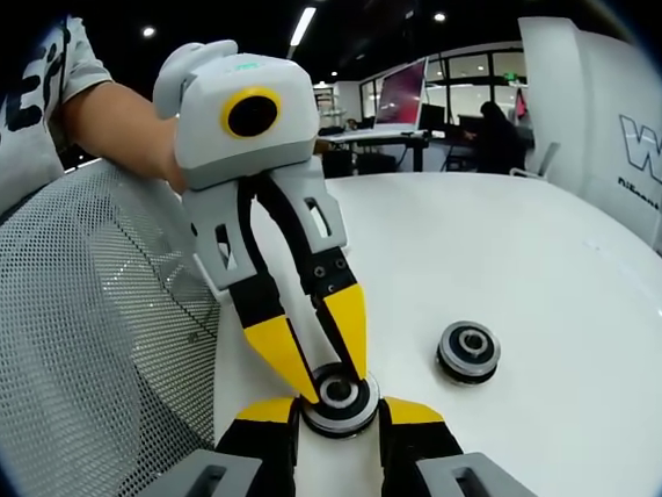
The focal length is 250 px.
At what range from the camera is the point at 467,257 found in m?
0.244

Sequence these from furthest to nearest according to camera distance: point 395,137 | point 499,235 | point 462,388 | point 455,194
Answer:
1. point 395,137
2. point 455,194
3. point 499,235
4. point 462,388

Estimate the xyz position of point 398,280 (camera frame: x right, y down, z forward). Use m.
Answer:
(0.061, 0.028, 0.217)

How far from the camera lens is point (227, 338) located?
168mm

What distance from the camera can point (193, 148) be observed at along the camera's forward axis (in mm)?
86

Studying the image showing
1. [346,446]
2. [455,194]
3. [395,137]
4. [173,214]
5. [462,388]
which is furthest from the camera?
[395,137]

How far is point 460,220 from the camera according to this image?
33.6cm

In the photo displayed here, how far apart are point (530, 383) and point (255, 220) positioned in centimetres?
40.1

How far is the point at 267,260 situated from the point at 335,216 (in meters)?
0.157

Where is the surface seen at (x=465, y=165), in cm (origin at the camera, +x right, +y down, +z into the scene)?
(112.3, -73.5, 178.4)

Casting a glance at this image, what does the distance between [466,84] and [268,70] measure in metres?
4.342

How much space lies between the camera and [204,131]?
83 mm

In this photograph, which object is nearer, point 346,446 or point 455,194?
point 346,446

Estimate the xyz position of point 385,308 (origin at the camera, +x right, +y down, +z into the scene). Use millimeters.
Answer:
(43, 47, 186)

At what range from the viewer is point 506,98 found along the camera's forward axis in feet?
7.342

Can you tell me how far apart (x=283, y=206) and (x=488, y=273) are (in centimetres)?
21.0

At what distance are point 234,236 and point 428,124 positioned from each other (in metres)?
2.732

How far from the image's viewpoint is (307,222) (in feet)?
0.409

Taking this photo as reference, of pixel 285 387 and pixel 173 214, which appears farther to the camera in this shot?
pixel 173 214

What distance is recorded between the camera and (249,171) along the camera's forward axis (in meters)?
0.115

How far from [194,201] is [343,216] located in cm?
26.5

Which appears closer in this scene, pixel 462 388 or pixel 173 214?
pixel 462 388

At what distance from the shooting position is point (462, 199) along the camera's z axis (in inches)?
16.85
